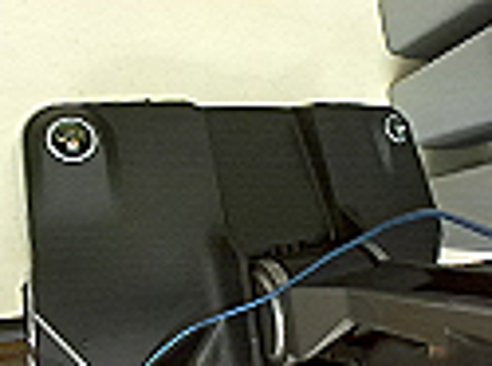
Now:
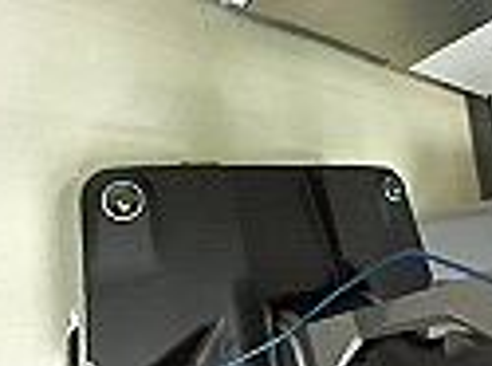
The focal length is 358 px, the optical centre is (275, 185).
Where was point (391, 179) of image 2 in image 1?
[393, 118]
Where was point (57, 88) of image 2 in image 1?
[19, 33]
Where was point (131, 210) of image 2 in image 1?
[82, 150]
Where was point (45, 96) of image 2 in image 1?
[6, 42]
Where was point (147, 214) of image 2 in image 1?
[101, 155]
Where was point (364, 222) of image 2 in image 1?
[361, 166]
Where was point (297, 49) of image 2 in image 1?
out of view
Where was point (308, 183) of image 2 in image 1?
[298, 125]
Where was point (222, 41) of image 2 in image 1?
out of view
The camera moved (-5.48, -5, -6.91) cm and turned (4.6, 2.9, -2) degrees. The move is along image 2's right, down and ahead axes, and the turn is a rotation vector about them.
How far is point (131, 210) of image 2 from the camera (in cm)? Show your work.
In image 1: (82, 150)
Lens distortion: small
With the camera's turn undone = (82, 150) rotated by (-4.6, -2.9, 2) degrees = (60, 171)
Parallax in x = 60 - 131 = -71 px
Pixels from centre = 60 - 275 = -215 px
Depth = (focal length * move right - pixels from centre * move ahead) / parallax = (358 * (-5.48) - (-215) * (-6.91)) / (-71) = (-1961.84 - 1485.65) / (-71) = -3447.49 / (-71) = 48.6 cm
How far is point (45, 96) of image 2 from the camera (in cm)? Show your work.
In image 1: (6, 42)
Lens distortion: small
With the camera's turn undone = (6, 42) rotated by (-4.6, -2.9, 2) degrees = (-10, 60)
Parallax in x = -10 - 45 = -55 px
Pixels from centre = -10 - 275 = -285 px
Depth = (focal length * move right - pixels from centre * move ahead) / parallax = (358 * (-5.48) - (-285) * (-6.91)) / (-55) = (-1961.84 - 1969.35) / (-55) = -3931.19 / (-55) = 71.5 cm
